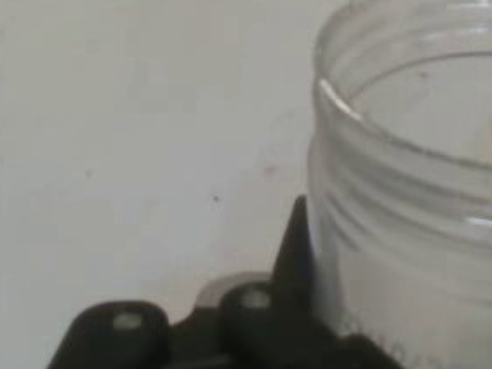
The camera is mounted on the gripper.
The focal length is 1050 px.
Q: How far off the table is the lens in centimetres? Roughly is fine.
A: The camera is at 38 cm.
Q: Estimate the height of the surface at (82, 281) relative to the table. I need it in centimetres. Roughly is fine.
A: Its height is 0 cm.
